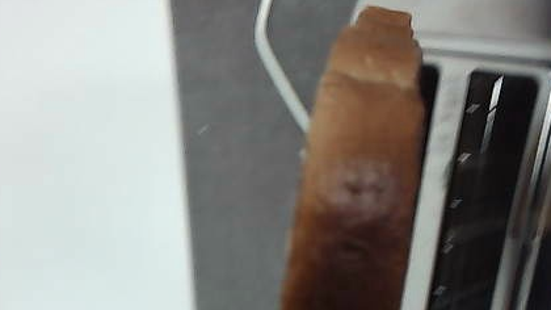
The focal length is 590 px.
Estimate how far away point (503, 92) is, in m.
0.277
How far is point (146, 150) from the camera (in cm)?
69.4
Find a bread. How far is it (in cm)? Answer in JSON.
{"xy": [349, 268], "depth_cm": 7.9}
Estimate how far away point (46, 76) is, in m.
0.612
